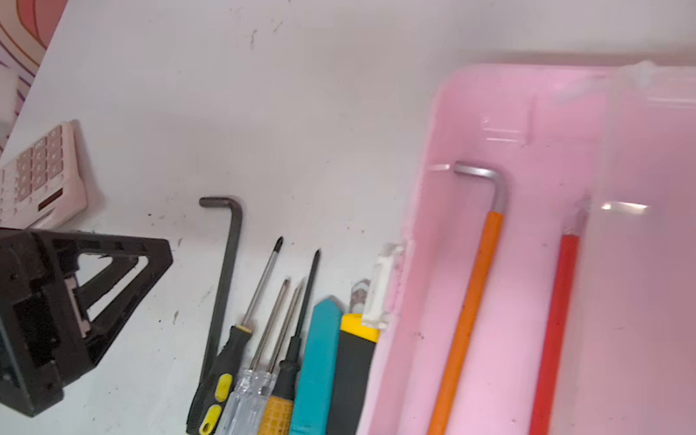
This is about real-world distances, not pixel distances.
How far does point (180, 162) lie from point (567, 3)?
35.8 centimetres

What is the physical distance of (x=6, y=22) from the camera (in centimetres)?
58.5

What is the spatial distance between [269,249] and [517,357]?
0.206 metres

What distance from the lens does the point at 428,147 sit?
0.885 ft

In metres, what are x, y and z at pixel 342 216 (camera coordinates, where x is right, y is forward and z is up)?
(-0.005, 0.355, -0.001)

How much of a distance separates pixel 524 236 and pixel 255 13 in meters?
0.340

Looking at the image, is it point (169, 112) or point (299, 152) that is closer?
point (299, 152)

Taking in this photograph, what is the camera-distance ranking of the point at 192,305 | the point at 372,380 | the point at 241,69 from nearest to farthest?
1. the point at 372,380
2. the point at 192,305
3. the point at 241,69

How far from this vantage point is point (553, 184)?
0.304 meters

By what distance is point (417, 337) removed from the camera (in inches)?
11.91

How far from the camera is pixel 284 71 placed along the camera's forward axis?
1.395 feet

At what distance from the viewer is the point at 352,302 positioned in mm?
325

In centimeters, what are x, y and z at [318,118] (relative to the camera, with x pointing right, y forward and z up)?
(-2.6, 39.4, 8.0)

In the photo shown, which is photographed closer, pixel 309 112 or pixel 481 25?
pixel 481 25

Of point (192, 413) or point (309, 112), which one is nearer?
point (192, 413)

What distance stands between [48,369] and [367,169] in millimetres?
248

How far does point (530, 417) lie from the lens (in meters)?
0.263

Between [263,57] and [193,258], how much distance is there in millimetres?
193

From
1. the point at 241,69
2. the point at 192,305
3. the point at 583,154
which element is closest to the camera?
the point at 583,154

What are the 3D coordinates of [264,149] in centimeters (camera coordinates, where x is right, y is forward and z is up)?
(-7.5, 40.3, 5.6)

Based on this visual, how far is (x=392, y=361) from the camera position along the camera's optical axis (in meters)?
0.250

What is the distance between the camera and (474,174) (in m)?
0.326

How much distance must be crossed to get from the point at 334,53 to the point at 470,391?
29.3cm
